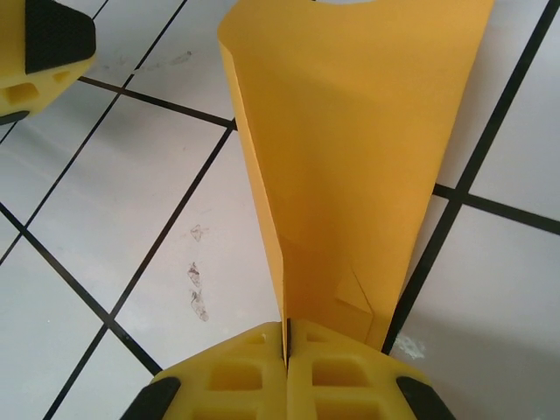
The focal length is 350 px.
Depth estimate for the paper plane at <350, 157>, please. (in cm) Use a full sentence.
In camera coordinates, the paper plane at <350, 157> has a depth of 12.2 cm.
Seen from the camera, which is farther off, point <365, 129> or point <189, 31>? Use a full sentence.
Between point <365, 129> and point <189, 31>, the greater distance from the camera belongs to point <189, 31>.
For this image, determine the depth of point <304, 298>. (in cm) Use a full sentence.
The camera's distance to point <304, 298> comes out to 11.1 cm.
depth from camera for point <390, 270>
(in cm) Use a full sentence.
The z-distance from the camera to point <390, 270> is 10.6 cm.
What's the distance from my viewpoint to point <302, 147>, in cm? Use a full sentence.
Looking through the camera, point <302, 147> is about 13.4 cm away.
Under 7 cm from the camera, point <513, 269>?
No.
